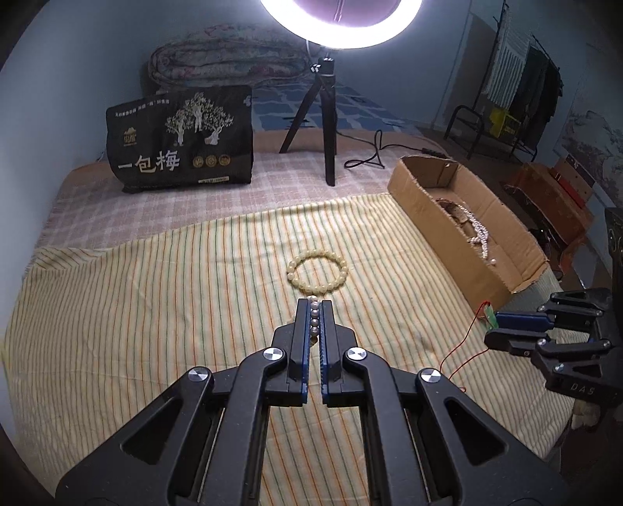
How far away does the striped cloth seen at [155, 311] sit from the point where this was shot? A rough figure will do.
19 centimeters.

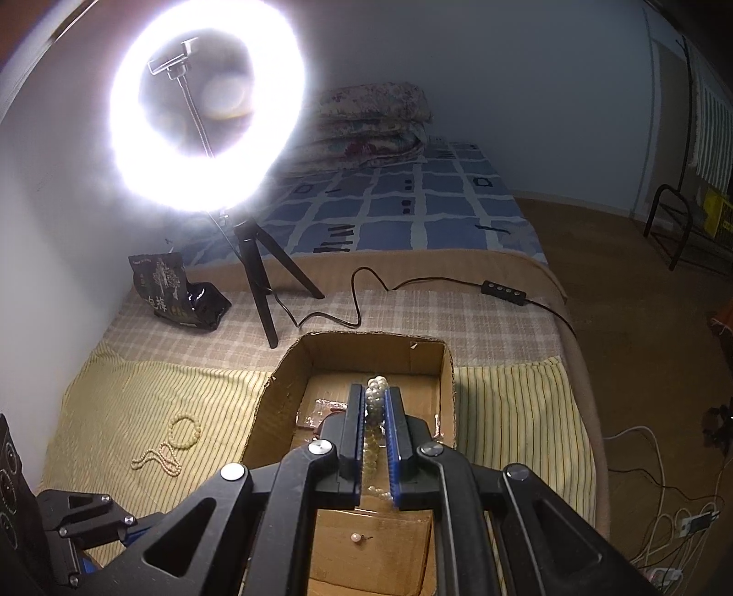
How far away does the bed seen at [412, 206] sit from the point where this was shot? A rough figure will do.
67 centimeters.

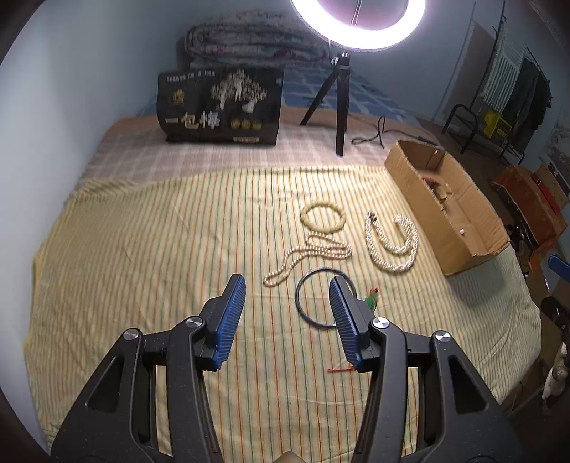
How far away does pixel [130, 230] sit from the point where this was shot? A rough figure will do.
24 centimeters.

